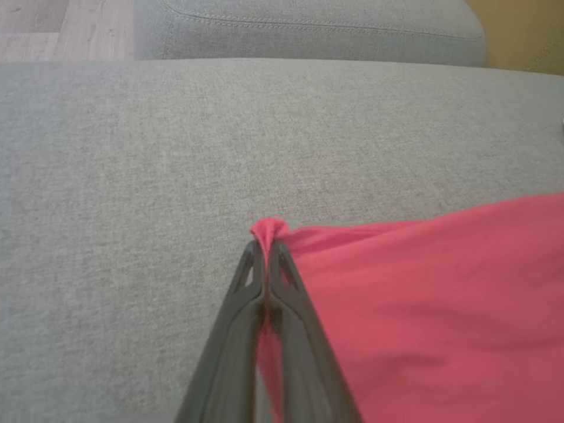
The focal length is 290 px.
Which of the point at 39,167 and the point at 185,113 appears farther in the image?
the point at 185,113

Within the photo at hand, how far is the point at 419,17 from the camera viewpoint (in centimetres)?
43.2

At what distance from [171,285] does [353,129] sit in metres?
0.15

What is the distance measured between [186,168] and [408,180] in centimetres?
12.9

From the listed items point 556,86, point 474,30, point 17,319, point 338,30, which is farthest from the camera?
point 474,30

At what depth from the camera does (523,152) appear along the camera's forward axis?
0.707 ft

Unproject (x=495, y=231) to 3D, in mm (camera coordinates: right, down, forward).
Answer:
(115, 11, 159)

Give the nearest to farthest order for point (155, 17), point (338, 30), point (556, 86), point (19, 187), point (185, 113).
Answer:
point (19, 187) < point (185, 113) < point (556, 86) < point (155, 17) < point (338, 30)

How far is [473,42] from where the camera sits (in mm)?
480

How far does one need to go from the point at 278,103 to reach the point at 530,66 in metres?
0.55

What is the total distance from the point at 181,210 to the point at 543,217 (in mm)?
204

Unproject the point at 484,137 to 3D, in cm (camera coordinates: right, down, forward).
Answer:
(14.8, -5.4, 21.7)

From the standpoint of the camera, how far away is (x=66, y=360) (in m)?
0.10

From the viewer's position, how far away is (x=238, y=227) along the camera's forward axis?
0.455 ft

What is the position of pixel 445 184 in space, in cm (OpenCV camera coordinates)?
(9.9, -1.6, 17.9)

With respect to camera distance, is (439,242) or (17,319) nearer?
(17,319)

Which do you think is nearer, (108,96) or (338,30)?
(108,96)

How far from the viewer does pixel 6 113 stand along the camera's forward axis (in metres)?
0.16

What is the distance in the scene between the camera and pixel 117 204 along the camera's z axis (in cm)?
13.5

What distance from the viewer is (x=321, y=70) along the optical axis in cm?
24.4

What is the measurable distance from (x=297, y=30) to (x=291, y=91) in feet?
0.70

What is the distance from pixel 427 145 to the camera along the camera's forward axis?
7.87 inches

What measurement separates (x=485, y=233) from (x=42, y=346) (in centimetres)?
21.1
